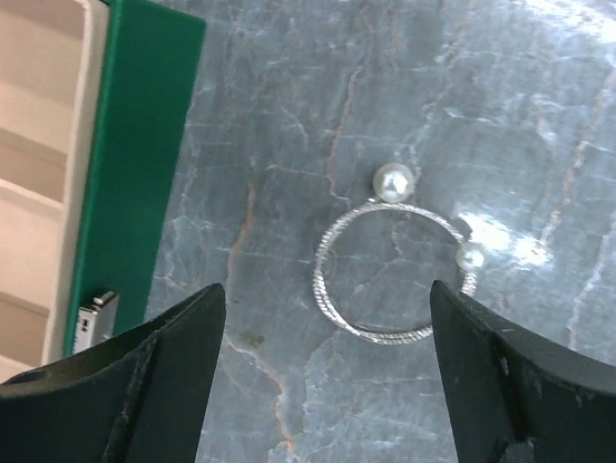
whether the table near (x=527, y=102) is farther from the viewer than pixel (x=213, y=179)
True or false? false
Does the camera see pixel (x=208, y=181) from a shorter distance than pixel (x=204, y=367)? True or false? false
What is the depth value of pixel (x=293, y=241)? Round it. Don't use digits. eight inches
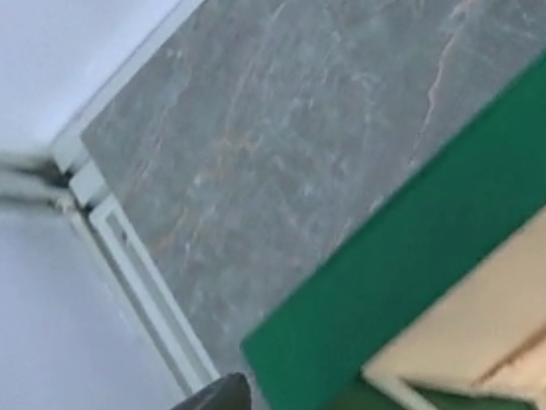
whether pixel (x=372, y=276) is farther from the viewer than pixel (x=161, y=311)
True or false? false
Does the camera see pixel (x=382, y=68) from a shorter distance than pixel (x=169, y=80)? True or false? true
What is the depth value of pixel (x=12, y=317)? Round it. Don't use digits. nineteen inches
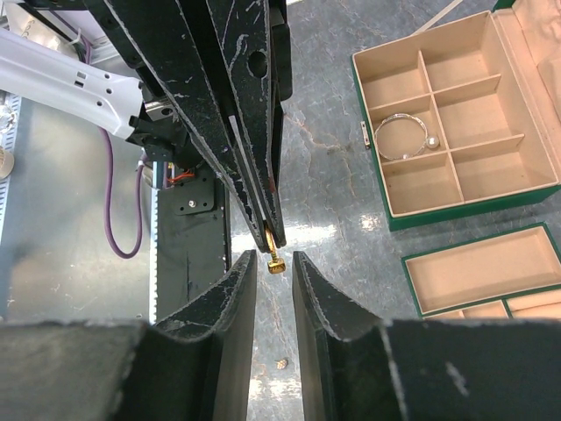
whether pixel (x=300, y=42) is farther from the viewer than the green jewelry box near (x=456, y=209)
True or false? true
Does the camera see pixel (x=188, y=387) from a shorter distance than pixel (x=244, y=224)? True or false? true
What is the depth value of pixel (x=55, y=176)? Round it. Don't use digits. twenty-five inches
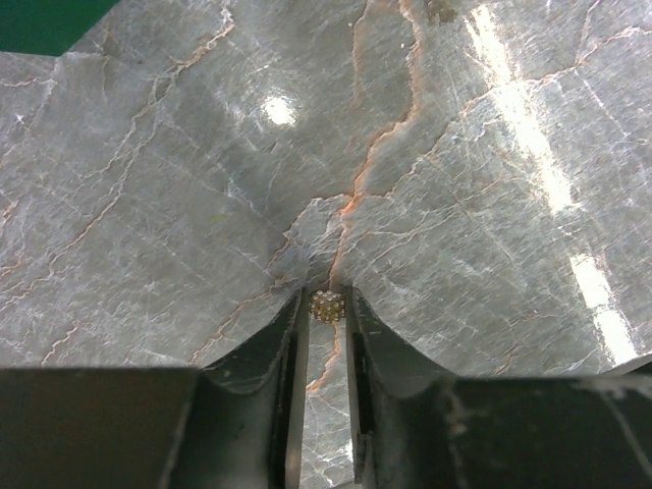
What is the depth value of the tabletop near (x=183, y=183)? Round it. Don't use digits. five inches
